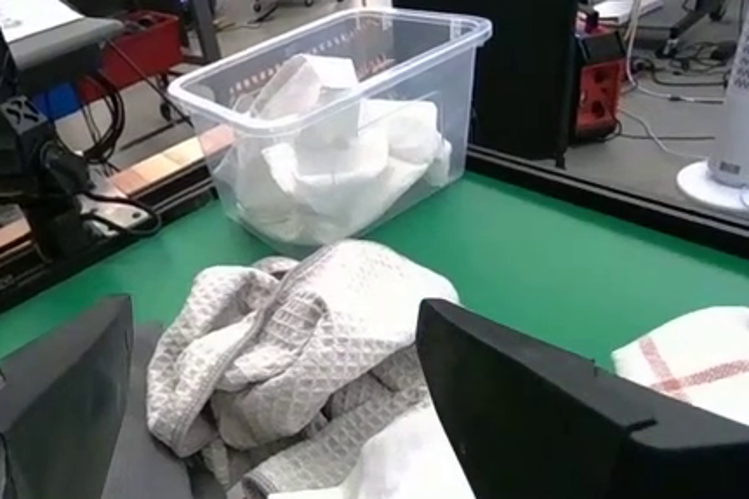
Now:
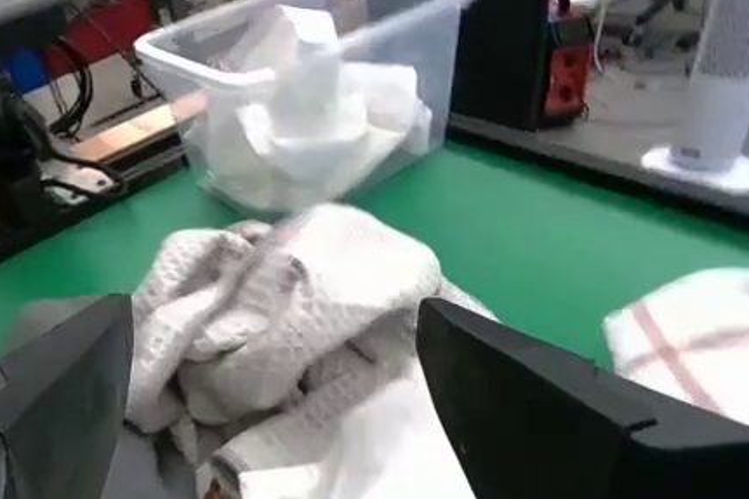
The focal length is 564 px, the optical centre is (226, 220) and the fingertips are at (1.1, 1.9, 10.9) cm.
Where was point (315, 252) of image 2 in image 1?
[337, 290]
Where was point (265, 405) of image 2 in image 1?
[291, 432]
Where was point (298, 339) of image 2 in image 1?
[320, 372]
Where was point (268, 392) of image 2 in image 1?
[294, 419]
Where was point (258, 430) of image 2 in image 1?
[285, 455]
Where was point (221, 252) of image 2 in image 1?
[250, 288]
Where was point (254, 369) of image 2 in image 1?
[281, 399]
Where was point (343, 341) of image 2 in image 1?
[364, 372]
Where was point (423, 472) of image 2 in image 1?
[433, 489]
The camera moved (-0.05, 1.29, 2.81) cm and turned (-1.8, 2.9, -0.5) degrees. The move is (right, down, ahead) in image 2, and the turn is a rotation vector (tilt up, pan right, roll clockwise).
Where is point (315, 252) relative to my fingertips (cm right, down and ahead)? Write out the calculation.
Match in image 1: (337, 290)
Lens distortion: small
Corrected for the turn = (337, 290) rotated by (1.8, -2.9, 0.5) degrees = (307, 272)
Disparity in y = 272 - 252 = 20 px
Pixels from centre = 272 - 220 = 52 px
Depth = (focal length * move down - pixels from centre * move ahead) / disparity = (564 * 1.29 - 52 * 2.81) / 20 = (727.56 - 146.12) / 20 = 581.44 / 20 = 29.1 cm
Right of the camera = (x - centre x) * depth / focal length = (315 - 226) * 29.1 / 564 = 4.6 cm
Down from the camera = (y - centre y) * depth / focal length = (252 - 220) * 29.1 / 564 = 1.7 cm
From the fingertips = (right, down, depth) - fingertips = (4.6, 1.7, 29.1) - (1.1, 1.9, 10.9) = (3.5, -0.2, 18.2) cm
Between the fingers? no
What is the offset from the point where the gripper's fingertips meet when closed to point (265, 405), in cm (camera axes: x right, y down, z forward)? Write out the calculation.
Match in image 1: (291, 432)
Lens distortion: small
Corrected for the turn = (291, 432) rotated by (1.8, -2.9, 0.5) degrees = (260, 412)
Disparity in y = 412 - 405 = 7 px, too small to triangulate
Depth ~ 27.4 cm
Right of the camera = (x - centre x) * depth / focal length = (265 - 226) * 27.4 / 564 = 1.9 cm
Down from the camera = (y - centre y) * depth / focal length = (405 - 220) * 27.4 / 564 = 9.0 cm
From the fingertips = (right, down, depth) - fingertips = (1.9, 9.0, 27.4) - (1.1, 1.9, 10.9) = (0.8, 7.1, 16.5) cm
Between the fingers? no
